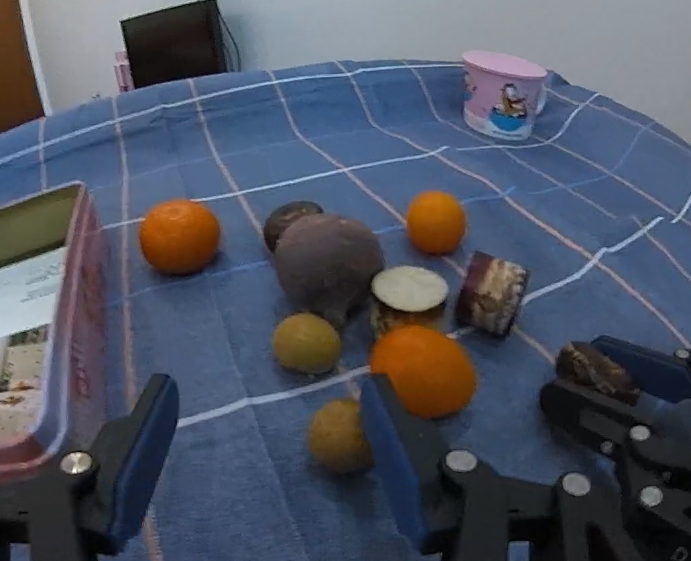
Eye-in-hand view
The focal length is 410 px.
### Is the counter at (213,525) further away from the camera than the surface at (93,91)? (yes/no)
No

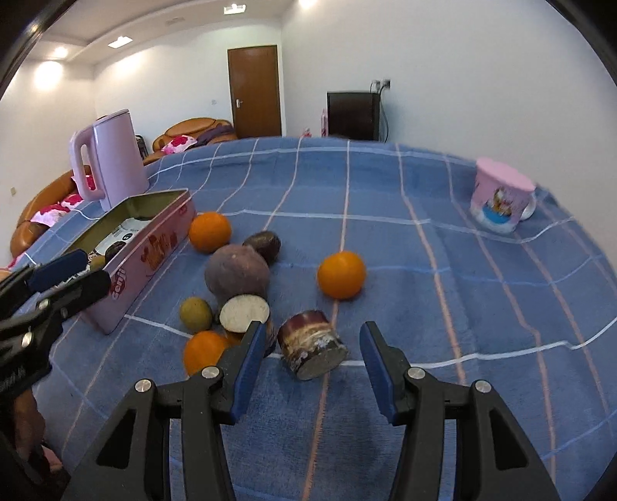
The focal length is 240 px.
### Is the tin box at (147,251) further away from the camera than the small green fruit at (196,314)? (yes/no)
Yes

